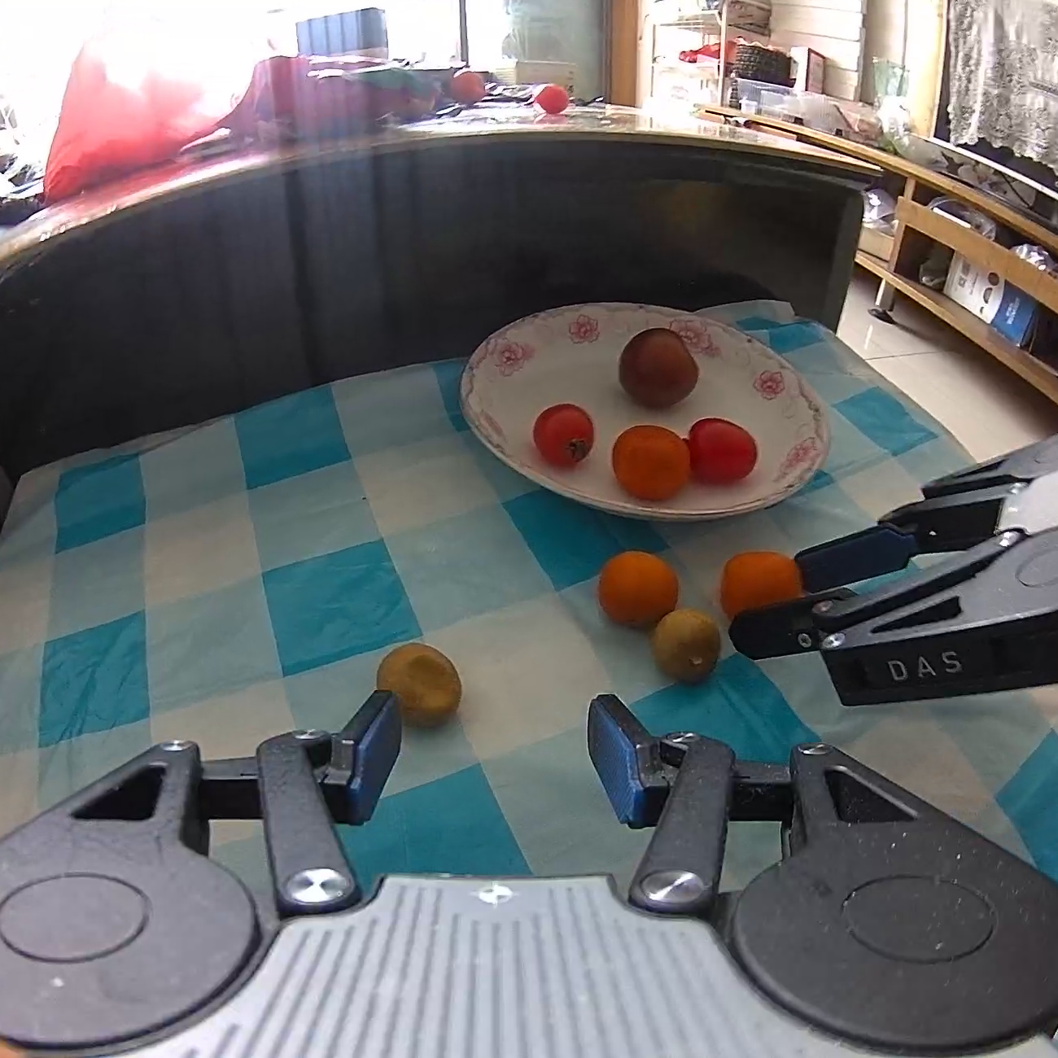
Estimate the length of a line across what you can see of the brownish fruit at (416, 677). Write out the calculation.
Actual size ≈ 3.0 cm
Edges: (393, 649), (450, 720)
Apparent size = √((450 − 393)² + (720 − 649)²) = 91 px
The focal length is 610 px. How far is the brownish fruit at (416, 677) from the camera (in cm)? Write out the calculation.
Depth = focal length × actual size / apparent size = 610 × 3.0 / 91 = 20.1 cm
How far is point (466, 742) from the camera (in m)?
0.199
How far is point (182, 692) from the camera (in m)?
0.207
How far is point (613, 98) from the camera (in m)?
2.124
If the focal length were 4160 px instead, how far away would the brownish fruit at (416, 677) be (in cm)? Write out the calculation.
Depth = focal length × actual size / apparent size = 4160 × 3.0 / 91 = 137.1 cm
